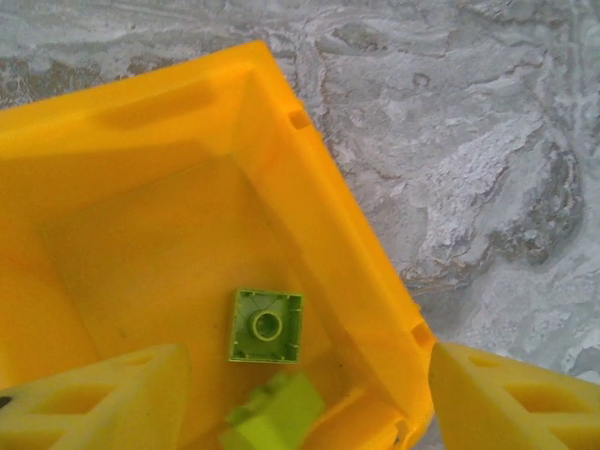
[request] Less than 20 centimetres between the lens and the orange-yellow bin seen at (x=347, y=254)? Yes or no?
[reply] yes
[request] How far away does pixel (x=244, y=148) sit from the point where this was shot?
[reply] roughly 18.2 centimetres
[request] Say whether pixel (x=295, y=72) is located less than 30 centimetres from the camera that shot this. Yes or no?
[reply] yes
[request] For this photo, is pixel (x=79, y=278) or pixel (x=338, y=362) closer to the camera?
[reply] pixel (x=79, y=278)
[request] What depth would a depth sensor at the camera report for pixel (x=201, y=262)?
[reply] roughly 18.4 centimetres
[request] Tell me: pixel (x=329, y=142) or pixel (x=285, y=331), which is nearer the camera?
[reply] pixel (x=285, y=331)
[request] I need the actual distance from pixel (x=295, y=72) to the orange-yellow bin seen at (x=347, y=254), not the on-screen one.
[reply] roughly 14.2 centimetres
